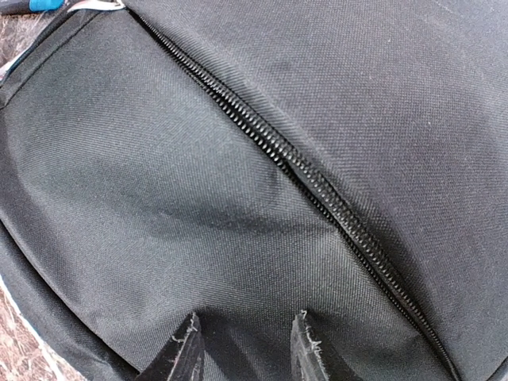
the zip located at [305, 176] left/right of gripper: Right.
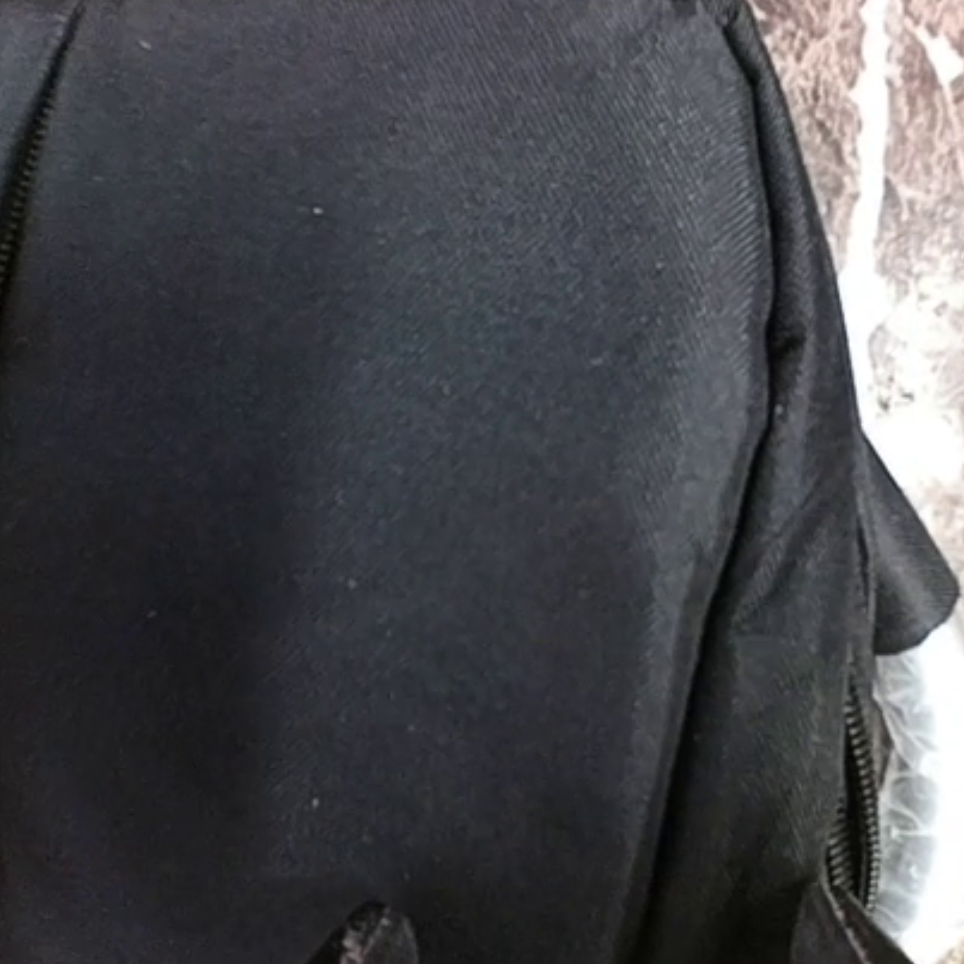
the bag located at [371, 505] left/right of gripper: Left.
